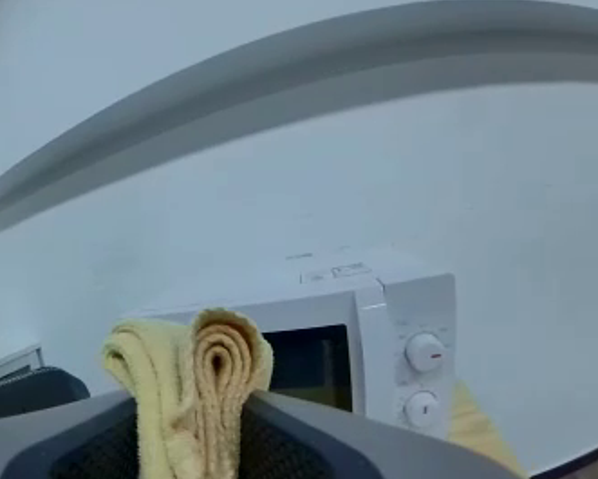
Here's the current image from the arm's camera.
Query: is the microwave near 353,331 closer than 500 mm to the camera
Answer yes or no.
Result: yes
Query: is the spot at 201,431 closer than 130 mm to the camera
Answer yes or no.
Result: yes
Query: is the cloth near 190,411 closer than 100 mm to the camera
Answer yes or no.
Result: yes
Query: is the spot at 120,165 closer than 500 mm to the camera
Answer yes or no.
Result: no
Query: is the spot at 154,438 closer than 30 mm to the camera
Answer yes or no.
Result: no
Query: is the spot at 396,353 closer than 500 mm to the camera
Answer yes or no.
Result: yes
Query: Report the depth value at the spot at 302,22. Give it in millimetres.
Result: 532 mm
Query: When you look at this picture and think about how far things are from the camera, which would you say is nearer, the spot at 91,474 or the spot at 58,143?
Result: the spot at 91,474
